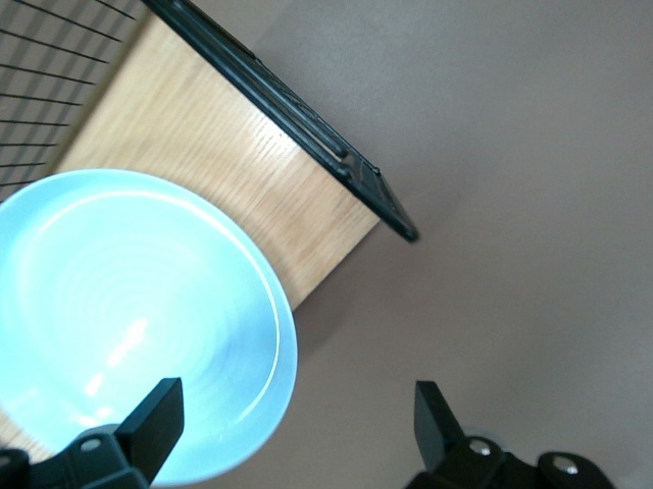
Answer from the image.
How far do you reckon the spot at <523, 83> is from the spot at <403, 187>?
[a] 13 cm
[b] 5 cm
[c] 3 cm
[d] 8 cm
a
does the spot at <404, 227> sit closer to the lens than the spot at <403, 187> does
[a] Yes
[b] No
a
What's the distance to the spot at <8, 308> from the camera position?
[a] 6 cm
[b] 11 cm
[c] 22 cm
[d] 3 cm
c
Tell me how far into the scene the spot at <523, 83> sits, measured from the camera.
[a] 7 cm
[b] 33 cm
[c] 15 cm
b
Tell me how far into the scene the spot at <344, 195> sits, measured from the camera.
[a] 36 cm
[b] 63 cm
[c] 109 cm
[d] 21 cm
d
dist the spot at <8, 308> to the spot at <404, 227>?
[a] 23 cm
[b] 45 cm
a
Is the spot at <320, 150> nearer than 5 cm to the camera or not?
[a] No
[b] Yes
a
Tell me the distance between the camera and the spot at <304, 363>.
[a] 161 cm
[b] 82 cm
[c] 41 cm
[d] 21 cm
c
